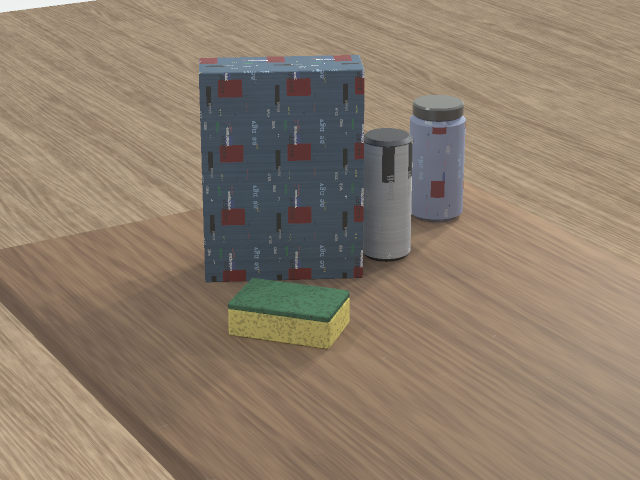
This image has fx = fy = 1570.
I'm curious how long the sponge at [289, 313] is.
0.12 m
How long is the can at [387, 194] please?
0.14 m
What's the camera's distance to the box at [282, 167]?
1.57 m
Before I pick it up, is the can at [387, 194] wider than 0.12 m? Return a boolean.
False
